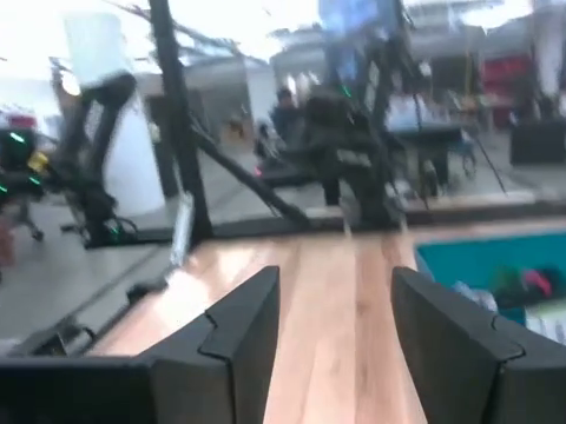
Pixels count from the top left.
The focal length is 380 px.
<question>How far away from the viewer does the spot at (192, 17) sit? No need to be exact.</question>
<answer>The spot at (192, 17) sits about 3.16m away.</answer>
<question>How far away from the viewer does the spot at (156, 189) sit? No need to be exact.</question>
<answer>The spot at (156, 189) sits about 3.55m away.</answer>
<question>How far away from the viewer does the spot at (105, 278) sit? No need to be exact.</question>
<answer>The spot at (105, 278) sits about 0.69m away.</answer>
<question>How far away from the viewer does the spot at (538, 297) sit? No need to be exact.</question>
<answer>The spot at (538, 297) sits about 0.38m away.</answer>
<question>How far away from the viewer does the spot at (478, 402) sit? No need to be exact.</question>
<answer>The spot at (478, 402) sits about 0.06m away.</answer>
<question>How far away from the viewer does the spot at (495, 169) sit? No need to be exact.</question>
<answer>The spot at (495, 169) sits about 3.43m away.</answer>
